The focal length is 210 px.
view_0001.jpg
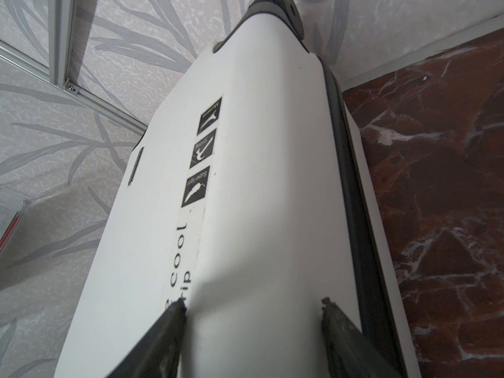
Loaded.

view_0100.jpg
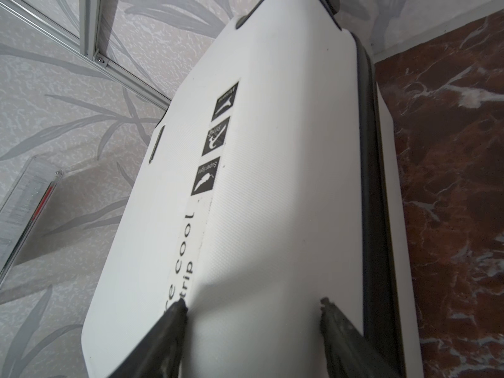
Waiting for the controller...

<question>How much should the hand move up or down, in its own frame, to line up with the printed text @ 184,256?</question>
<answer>Just 6 mm up.</answer>
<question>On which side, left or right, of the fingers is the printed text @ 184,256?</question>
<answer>Left, I think.</answer>
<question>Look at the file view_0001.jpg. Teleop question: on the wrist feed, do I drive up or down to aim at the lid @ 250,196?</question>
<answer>It has to go up to point at the lid @ 250,196.</answer>
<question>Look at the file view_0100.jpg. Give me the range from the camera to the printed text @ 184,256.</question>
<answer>Roughly 115 mm.</answer>
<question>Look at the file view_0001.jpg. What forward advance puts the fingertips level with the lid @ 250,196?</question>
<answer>Roughly 31 mm.</answer>
